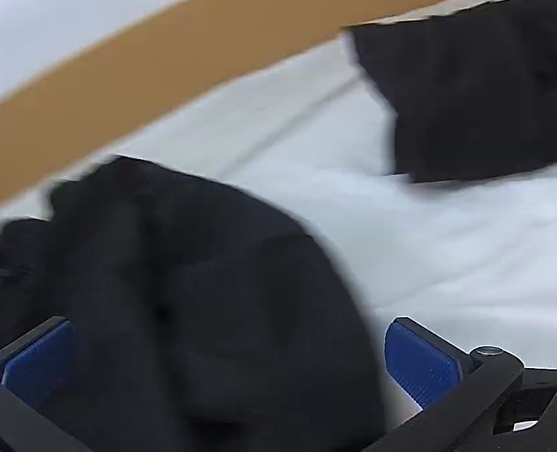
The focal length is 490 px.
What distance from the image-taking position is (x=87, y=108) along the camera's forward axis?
87.6cm

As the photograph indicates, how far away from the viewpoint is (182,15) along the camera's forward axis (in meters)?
0.844

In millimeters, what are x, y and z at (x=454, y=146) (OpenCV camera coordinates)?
(109, -48, 291)

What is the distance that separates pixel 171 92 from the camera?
0.890m

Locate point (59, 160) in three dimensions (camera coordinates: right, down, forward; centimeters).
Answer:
(-42.2, -12.6, 89.9)

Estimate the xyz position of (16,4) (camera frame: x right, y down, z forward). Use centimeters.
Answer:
(-51.7, -44.4, 82.9)

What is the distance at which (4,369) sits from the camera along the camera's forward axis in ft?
0.283

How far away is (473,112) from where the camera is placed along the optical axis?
0.933ft

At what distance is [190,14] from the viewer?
0.845 metres

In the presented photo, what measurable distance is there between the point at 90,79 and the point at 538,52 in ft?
2.598

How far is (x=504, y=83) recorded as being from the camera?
279 mm

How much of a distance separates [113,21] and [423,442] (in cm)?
97.4

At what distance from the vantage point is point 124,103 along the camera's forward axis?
0.884m

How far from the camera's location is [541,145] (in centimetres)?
27.4
